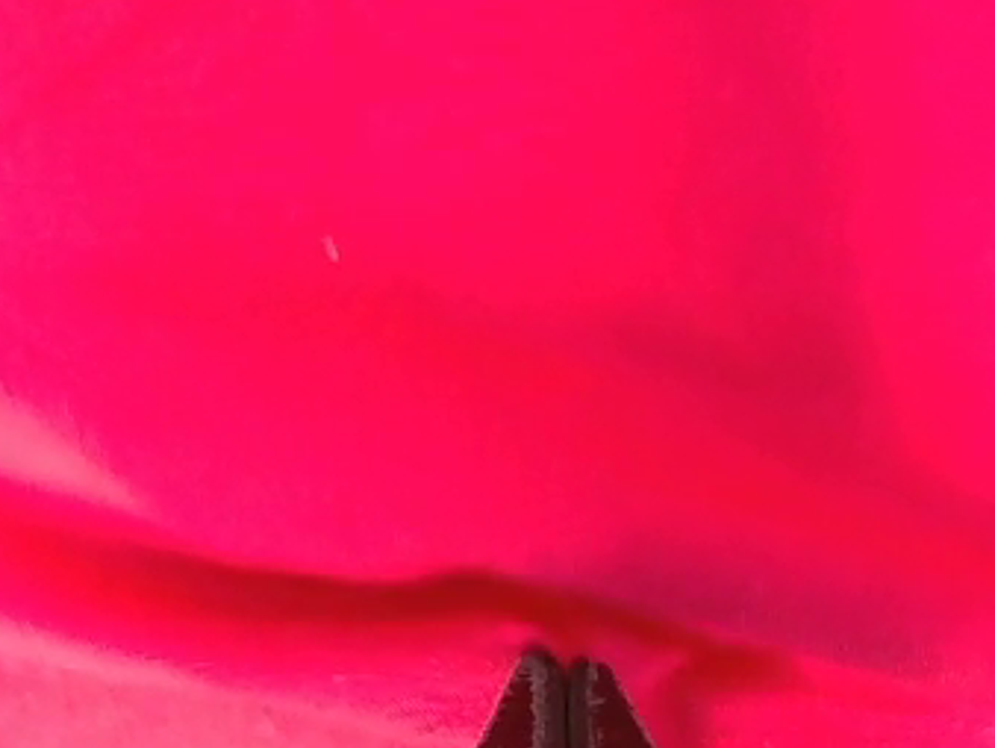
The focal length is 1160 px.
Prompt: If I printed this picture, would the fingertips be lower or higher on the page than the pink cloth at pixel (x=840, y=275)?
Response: Lower.

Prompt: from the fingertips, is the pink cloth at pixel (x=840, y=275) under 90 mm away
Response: Yep.

